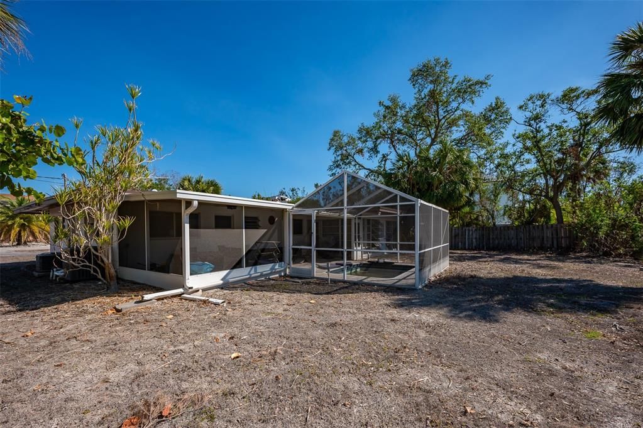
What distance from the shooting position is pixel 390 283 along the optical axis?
7.80 m

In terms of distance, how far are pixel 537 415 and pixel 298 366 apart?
2.19 m

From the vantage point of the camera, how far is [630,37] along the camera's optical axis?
7.41 m

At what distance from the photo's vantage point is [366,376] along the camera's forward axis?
301cm

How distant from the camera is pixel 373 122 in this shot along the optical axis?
68.0 ft

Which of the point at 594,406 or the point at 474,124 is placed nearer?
the point at 594,406

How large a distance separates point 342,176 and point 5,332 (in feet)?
23.4

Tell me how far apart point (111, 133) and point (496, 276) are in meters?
10.5

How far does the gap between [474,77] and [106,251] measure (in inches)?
846

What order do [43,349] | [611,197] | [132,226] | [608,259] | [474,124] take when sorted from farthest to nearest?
1. [474,124]
2. [611,197]
3. [608,259]
4. [132,226]
5. [43,349]

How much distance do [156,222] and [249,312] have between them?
3.60m

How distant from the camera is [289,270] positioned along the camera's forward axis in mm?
9328

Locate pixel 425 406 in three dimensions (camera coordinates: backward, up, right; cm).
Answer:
(-250, -166, 90)

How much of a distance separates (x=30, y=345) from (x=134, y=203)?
14.0ft

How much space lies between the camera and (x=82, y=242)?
5863 millimetres

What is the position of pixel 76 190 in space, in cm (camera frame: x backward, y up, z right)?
(-628, 52, -529)

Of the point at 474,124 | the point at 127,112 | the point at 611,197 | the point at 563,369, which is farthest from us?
the point at 474,124

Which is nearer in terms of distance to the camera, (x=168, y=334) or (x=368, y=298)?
(x=168, y=334)

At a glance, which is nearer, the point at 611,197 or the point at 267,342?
the point at 267,342

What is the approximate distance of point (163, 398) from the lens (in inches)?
103

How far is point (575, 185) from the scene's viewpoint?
16703 millimetres

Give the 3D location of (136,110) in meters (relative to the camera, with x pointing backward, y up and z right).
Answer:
(-6.19, 2.20, -3.95)

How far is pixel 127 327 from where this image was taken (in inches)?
177
